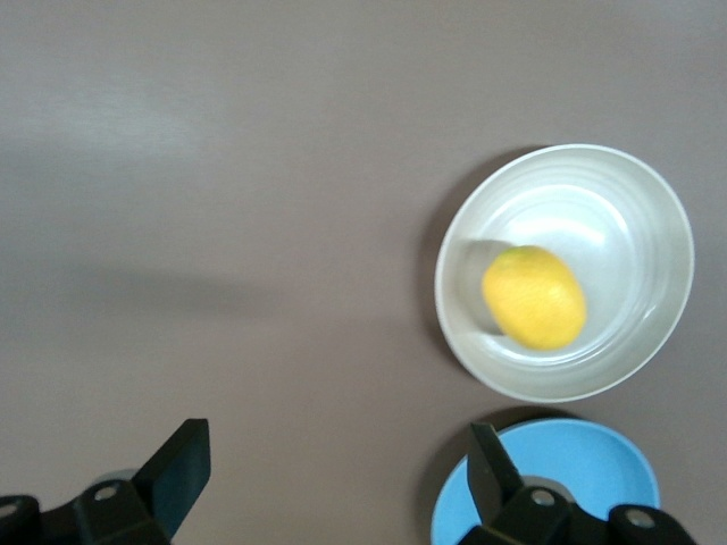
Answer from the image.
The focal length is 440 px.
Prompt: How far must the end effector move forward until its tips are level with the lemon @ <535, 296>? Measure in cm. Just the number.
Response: 13.1

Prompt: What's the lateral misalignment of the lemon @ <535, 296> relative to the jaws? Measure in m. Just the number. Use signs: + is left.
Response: -0.122

